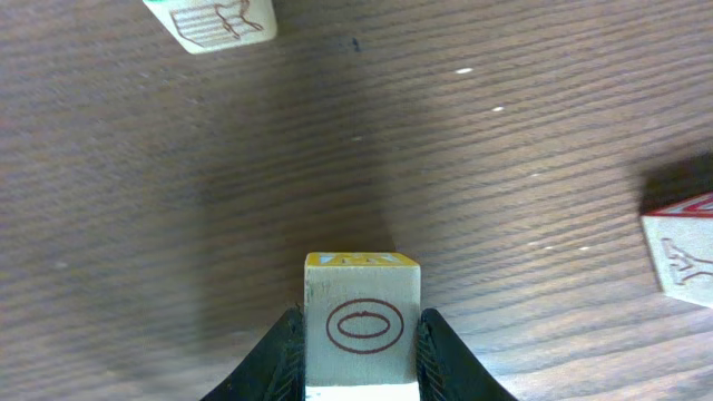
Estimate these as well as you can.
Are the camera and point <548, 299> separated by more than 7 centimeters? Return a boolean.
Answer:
true
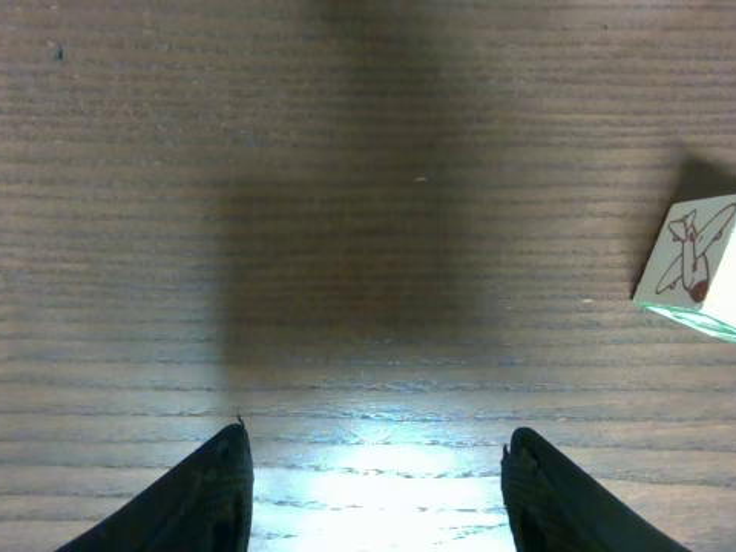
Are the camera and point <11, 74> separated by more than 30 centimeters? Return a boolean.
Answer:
false
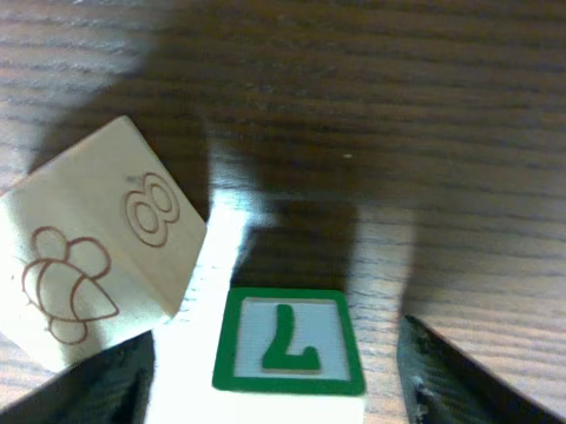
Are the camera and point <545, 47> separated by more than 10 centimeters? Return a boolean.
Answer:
false
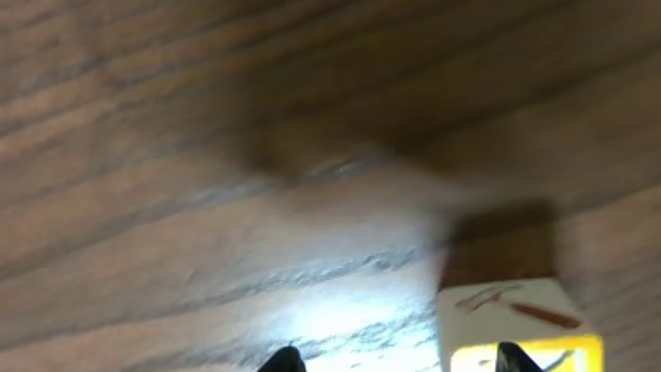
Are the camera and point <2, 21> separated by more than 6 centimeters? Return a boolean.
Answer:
true
